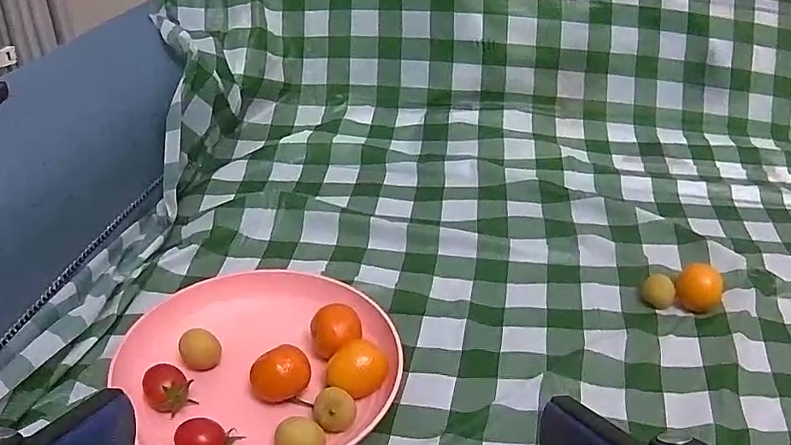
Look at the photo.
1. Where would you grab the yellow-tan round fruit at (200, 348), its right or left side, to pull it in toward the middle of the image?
right
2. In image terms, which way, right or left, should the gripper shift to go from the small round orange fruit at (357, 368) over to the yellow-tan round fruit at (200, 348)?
left
